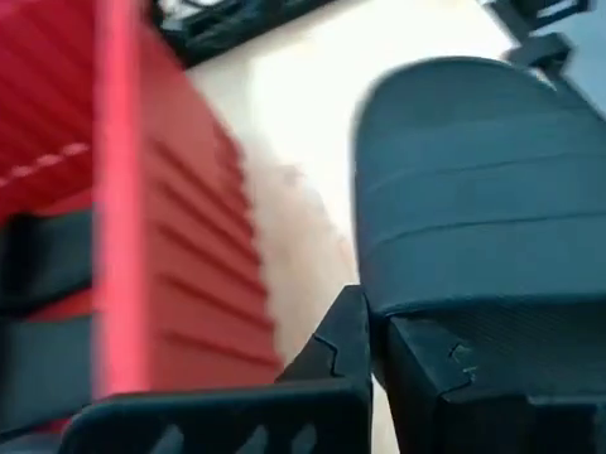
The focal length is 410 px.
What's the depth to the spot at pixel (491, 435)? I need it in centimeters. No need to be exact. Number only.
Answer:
4
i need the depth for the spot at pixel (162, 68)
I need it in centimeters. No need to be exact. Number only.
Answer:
26
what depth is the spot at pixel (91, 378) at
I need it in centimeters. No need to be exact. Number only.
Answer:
36
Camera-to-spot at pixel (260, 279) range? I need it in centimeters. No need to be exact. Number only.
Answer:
36
